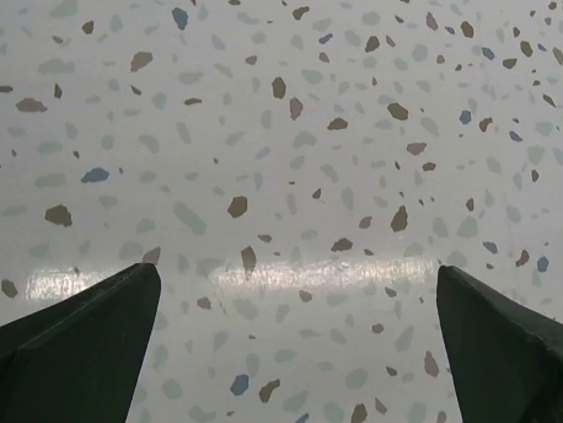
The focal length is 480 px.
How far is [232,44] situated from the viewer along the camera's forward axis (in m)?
0.418

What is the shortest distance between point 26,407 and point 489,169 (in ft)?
1.432

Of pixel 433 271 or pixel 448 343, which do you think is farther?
pixel 433 271

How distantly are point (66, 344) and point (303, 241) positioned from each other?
301 mm

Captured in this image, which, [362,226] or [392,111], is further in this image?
[392,111]

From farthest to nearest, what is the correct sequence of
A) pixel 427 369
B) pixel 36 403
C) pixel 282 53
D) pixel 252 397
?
pixel 282 53 > pixel 427 369 > pixel 252 397 > pixel 36 403

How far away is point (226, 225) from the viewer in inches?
15.14

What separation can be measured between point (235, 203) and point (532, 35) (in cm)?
37.0

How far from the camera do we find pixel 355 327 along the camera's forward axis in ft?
1.268

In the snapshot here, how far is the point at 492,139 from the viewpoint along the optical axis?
1.472ft

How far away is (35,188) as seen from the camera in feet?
1.196

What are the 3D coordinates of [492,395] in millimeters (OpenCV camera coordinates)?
(45, 39, 100)

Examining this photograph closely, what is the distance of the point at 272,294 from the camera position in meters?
0.380

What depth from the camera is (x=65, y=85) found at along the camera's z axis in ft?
1.262

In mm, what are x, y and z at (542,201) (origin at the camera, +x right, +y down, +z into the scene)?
(254, -10, 445)

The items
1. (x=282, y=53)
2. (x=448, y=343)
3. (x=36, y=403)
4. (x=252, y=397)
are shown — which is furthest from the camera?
(x=282, y=53)

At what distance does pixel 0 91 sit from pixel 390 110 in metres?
0.318

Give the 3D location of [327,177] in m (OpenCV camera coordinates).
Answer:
(0.040, -0.029, 0.409)

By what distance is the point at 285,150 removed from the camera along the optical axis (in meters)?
0.407

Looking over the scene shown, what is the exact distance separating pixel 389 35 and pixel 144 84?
0.232m

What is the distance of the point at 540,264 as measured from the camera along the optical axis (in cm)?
43.0

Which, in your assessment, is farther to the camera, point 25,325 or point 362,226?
point 362,226

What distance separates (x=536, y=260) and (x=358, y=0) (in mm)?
300
